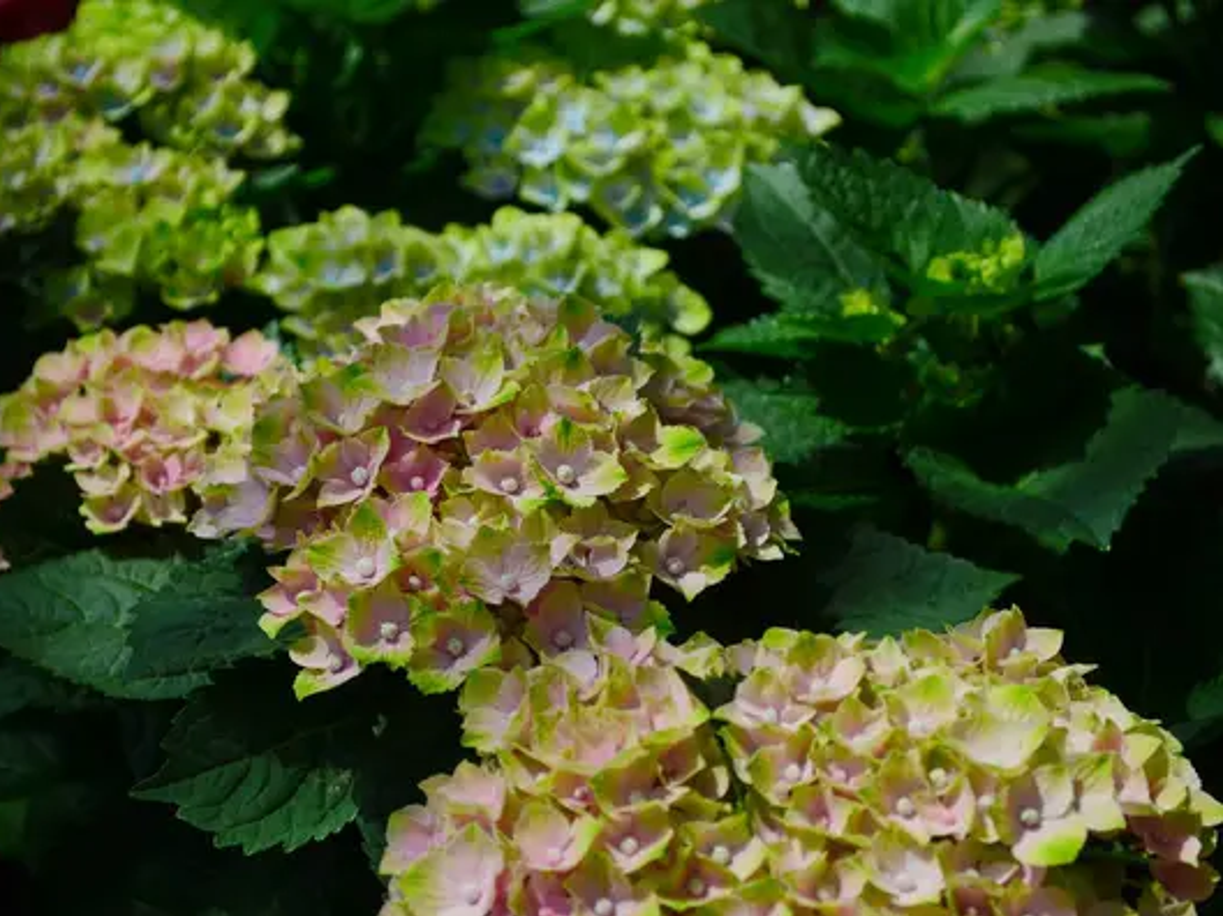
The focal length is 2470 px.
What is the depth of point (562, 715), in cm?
65.5
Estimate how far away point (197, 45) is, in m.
1.017
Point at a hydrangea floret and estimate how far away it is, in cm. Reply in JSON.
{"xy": [488, 486], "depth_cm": 70.8}
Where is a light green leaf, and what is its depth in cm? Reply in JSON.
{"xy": [79, 618], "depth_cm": 80.1}
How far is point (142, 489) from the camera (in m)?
0.808
